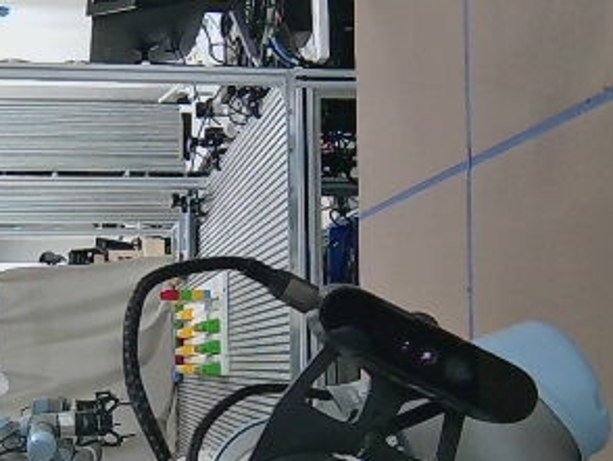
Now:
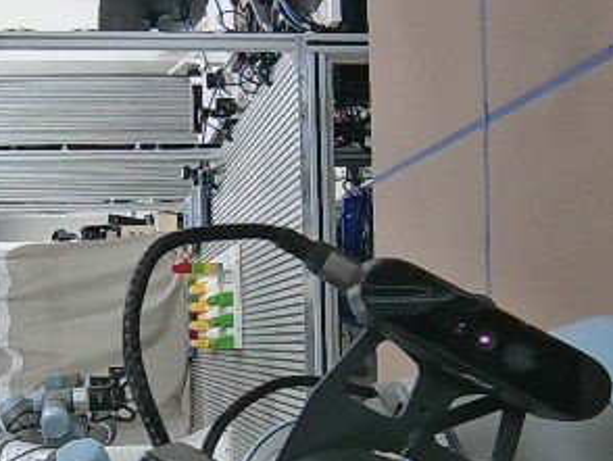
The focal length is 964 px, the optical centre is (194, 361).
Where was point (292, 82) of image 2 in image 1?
[281, 116]
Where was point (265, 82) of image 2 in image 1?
[254, 114]
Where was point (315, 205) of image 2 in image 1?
[302, 234]
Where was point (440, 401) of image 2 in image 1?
moved
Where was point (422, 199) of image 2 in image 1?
[406, 236]
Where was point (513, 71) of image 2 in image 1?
[496, 117]
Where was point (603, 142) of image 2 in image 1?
[581, 190]
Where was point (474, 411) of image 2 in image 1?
moved
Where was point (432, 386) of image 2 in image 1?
moved
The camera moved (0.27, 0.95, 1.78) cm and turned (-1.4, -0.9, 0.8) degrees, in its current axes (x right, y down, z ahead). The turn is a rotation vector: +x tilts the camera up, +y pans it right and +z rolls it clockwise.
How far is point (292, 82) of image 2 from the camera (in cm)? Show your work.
In image 1: (281, 116)
Lens distortion: small
Corrected for the turn = (281, 116) rotated by (1.4, 0.9, -0.8) degrees = (293, 89)
Disparity in y = 89 - 82 = 7 px, too small to triangulate
Depth ≈ 206.0 cm
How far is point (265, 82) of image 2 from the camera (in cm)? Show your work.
In image 1: (254, 114)
Lens distortion: small
Corrected for the turn = (254, 114) rotated by (1.4, 0.9, -0.8) degrees = (266, 88)
Disparity in y = 88 - 82 = 6 px, too small to triangulate
Depth ≈ 234.6 cm
